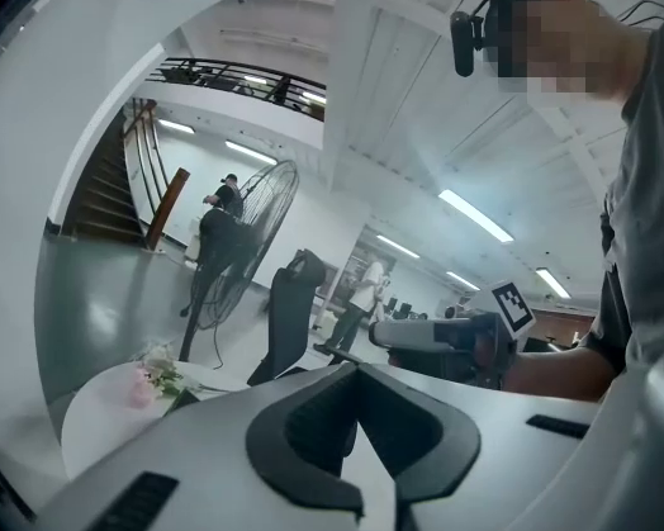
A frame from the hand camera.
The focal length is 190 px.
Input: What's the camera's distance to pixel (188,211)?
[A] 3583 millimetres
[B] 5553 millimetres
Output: [A] 3583 millimetres
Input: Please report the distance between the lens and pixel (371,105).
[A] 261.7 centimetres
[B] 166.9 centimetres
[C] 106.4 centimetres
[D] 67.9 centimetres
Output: [B] 166.9 centimetres
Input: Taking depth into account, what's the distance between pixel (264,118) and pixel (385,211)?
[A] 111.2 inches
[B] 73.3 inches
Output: [A] 111.2 inches
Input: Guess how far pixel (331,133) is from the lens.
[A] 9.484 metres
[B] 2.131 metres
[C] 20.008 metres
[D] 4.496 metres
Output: [B] 2.131 metres
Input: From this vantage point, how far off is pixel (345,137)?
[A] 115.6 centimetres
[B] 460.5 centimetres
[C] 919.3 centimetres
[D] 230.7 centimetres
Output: [D] 230.7 centimetres
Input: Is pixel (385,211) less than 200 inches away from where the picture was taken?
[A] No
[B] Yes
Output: [B] Yes
